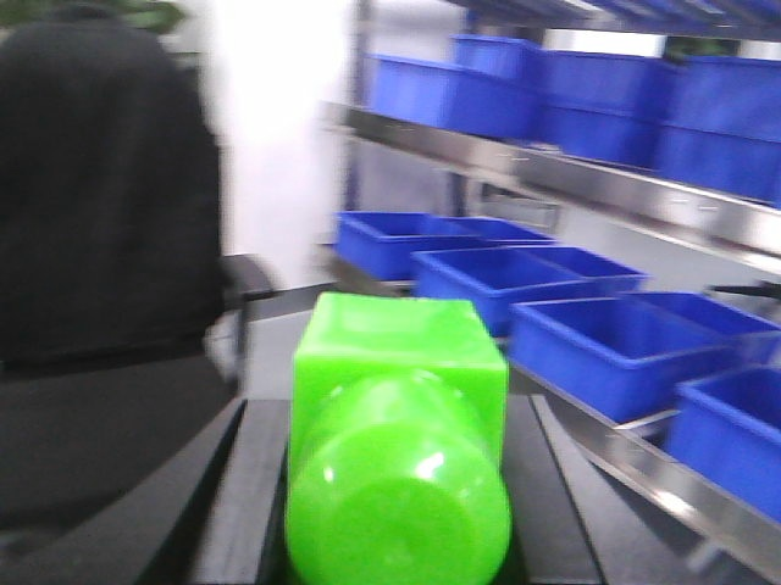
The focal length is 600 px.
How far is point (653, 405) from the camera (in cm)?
129.5
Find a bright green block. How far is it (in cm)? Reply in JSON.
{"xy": [397, 427], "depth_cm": 8.0}
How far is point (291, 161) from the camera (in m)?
2.315
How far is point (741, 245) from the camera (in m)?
1.075
